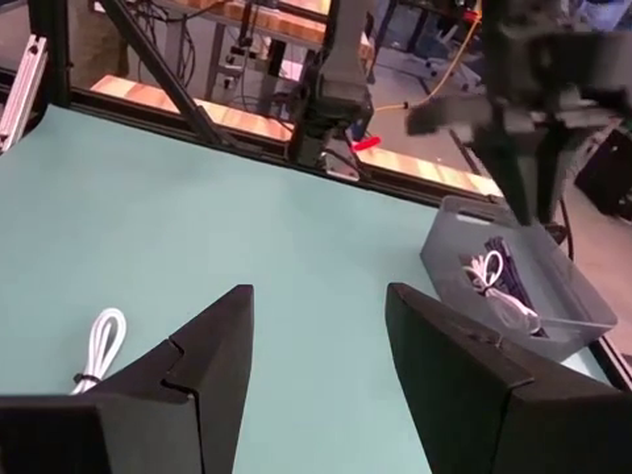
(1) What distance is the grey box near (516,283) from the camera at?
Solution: around 0.533 m
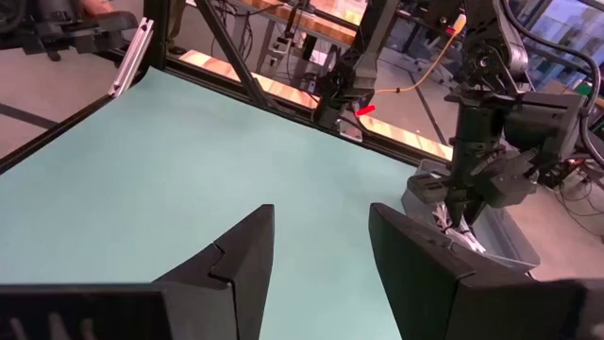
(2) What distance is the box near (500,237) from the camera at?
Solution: around 0.489 m
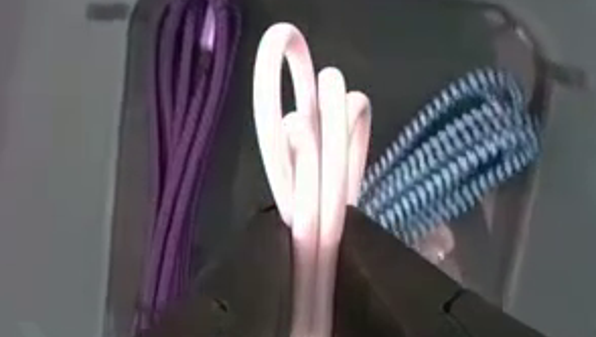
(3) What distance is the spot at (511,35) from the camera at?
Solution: around 0.181 m
